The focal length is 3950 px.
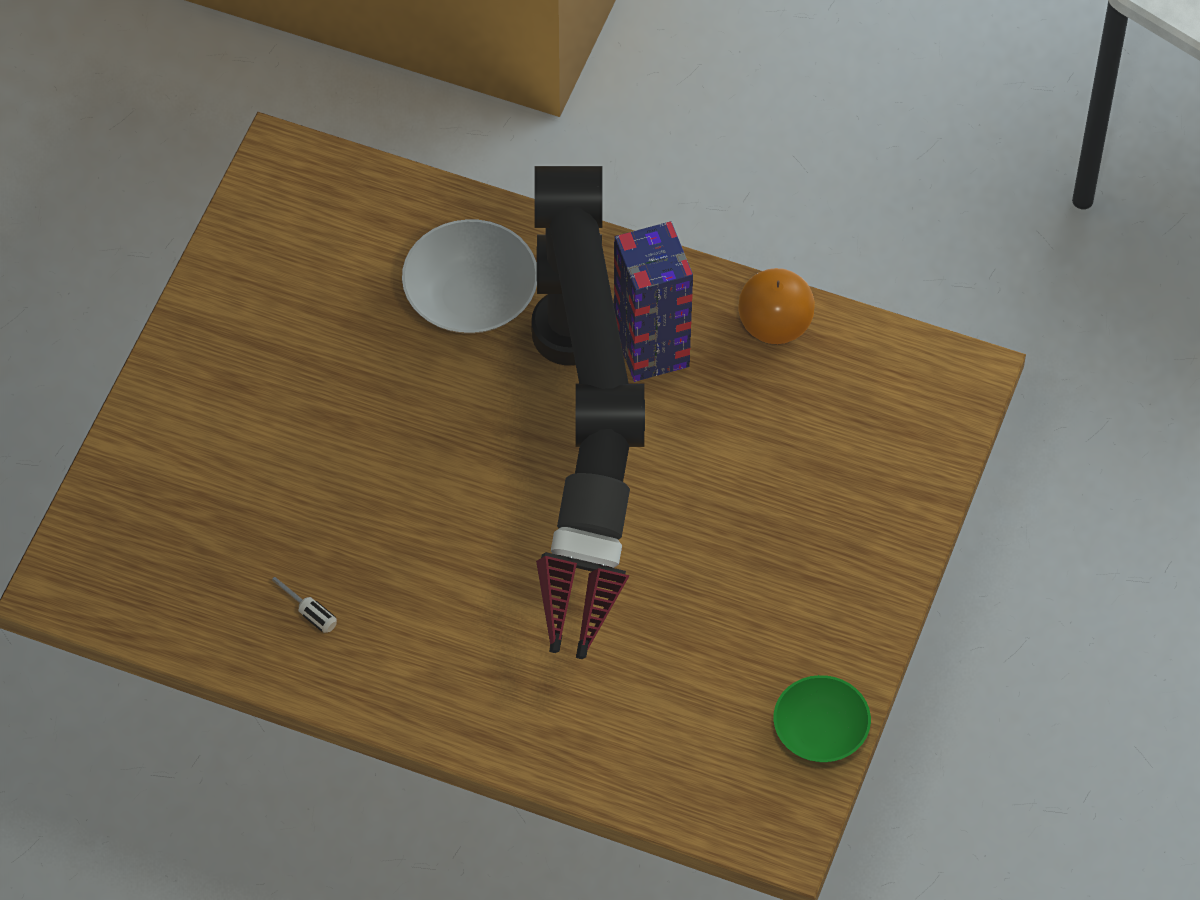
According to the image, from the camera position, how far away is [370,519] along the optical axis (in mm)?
4249

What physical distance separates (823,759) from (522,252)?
2.300ft

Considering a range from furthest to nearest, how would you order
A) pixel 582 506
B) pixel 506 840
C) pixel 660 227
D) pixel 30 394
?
pixel 30 394
pixel 506 840
pixel 660 227
pixel 582 506

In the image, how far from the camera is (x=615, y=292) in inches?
169.42

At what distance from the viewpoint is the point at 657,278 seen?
13.751 ft

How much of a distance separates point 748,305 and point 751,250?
2.846 ft

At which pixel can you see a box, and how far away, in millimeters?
[653, 300], 4212 millimeters

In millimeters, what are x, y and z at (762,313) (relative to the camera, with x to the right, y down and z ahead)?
(177, -149, 4310)

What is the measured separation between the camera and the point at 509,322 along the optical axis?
4.38 metres

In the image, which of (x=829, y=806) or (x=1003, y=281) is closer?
(x=829, y=806)

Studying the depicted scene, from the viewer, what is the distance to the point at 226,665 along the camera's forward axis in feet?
13.63

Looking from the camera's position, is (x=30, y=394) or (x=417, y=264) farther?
(x=30, y=394)

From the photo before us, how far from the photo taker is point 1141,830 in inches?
186.76

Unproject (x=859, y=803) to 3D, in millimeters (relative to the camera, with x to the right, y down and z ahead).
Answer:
(313, 427, 4762)

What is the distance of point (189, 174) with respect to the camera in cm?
524.2

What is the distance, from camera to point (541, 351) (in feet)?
14.27

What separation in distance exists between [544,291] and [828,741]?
0.57m

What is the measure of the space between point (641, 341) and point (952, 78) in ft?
3.94
